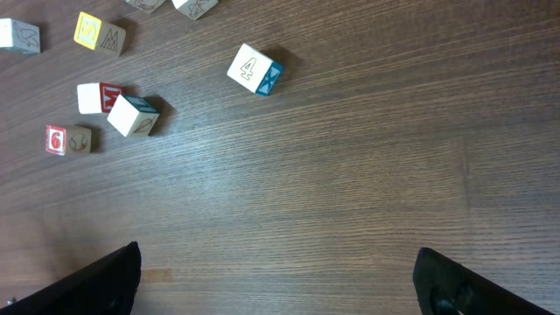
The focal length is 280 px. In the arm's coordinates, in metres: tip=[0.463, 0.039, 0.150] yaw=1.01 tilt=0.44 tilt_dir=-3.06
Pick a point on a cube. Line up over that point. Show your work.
Cube: pixel (20, 39)
Where the gripper would land: (328, 183)
Gap right in the picture ≈ -0.346 m
Gap up in the picture ≈ 0.148 m
Picture right, in the arm's axes = (cos(yaw), sin(yaw)) = (cos(1.01), sin(1.01)) = (0.532, 0.847)
Picture up, in the arm's axes = (-sin(yaw), cos(yaw)) = (-0.847, 0.532)
Move = gap right × picture right + gap up × picture up = -0.346 × (0.532, 0.847) + 0.148 × (-0.847, 0.532) = (-0.309, -0.214) m
Target = tip + move = (0.463, 0.039) + (-0.309, -0.214) = (0.154, -0.175) m
Distance to move = √((-0.309)² + (-0.214)²) = 0.376 m
Lined up to begin with (within 0.02 m)? 0.376 ≥ 0.02, so no
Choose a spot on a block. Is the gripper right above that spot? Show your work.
Block: pixel (255, 71)
Where the gripper would land: (328, 183)
Gap right in the picture ≈ -0.057 m
Gap up in the picture ≈ 0.093 m
Picture right, in the arm's axes = (cos(yaw), sin(yaw)) = (cos(1.01), sin(1.01)) = (0.532, 0.847)
Picture up, in the arm's axes = (-sin(yaw), cos(yaw)) = (-0.847, 0.532)
Move = gap right × picture right + gap up × picture up = -0.057 × (0.532, 0.847) + 0.093 × (-0.847, 0.532) = (-0.109, 0.001) m
Target = tip + move = (0.463, 0.039) + (-0.109, 0.001) = (0.354, 0.040) m
Distance to move = √((-0.109)² + 0.001²) = 0.109 m
Lined up (within 0.02 m)? 0.109 ≥ 0.02, so no
